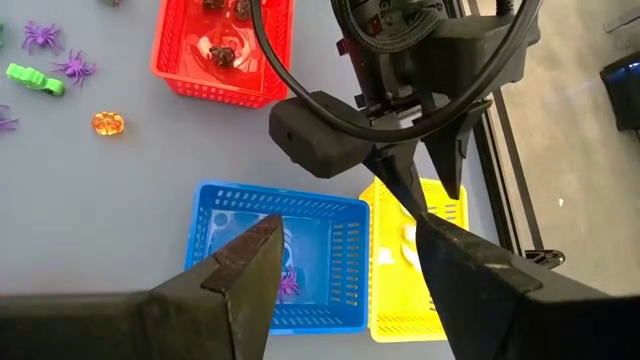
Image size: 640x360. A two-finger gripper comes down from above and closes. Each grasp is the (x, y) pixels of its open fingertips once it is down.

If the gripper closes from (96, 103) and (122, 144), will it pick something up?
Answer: Yes

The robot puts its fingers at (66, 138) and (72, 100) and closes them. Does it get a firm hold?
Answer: No

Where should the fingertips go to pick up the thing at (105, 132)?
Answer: [[80, 136], [134, 115]]

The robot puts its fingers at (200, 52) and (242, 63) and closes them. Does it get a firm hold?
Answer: Yes

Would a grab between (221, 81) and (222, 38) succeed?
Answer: Yes

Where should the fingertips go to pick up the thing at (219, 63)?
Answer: [[218, 77], [224, 42]]

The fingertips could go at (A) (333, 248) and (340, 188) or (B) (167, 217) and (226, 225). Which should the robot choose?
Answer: B

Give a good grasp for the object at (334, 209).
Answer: [[325, 237], [380, 304]]

